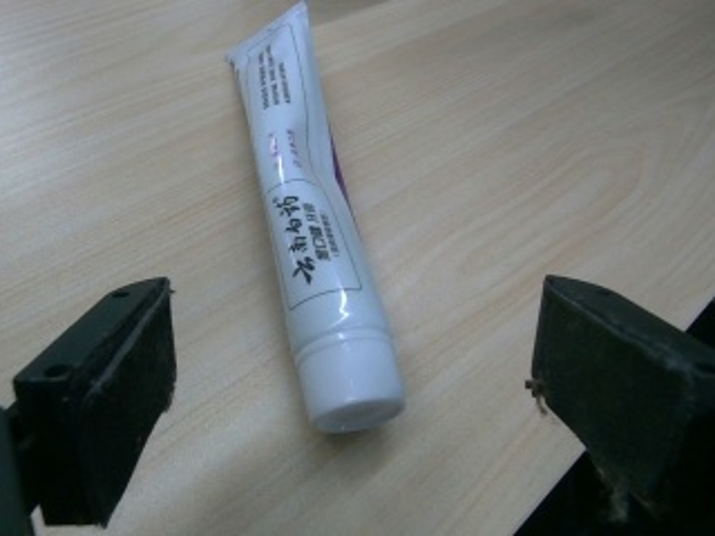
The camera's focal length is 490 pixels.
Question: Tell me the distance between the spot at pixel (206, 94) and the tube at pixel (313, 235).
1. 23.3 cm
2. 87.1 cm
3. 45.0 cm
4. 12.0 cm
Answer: 4.

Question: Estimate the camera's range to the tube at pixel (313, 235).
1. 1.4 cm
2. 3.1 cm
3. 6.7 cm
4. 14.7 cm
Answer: 4.

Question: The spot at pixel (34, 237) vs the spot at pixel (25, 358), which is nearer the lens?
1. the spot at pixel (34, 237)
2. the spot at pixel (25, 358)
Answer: 2.

